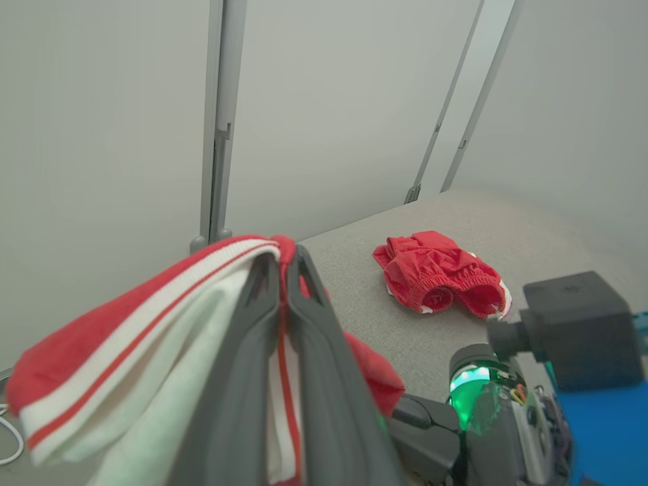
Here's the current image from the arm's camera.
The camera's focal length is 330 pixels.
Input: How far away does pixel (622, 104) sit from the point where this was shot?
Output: About 101.5 cm.
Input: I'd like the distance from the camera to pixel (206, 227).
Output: About 75.7 cm.
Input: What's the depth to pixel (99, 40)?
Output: About 43.1 cm.
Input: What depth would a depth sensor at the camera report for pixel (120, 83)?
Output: About 47.9 cm.
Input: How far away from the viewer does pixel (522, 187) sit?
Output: About 128.1 cm.
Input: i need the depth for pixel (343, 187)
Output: About 112.0 cm.
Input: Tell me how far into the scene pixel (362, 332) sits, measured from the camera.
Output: About 44.3 cm.
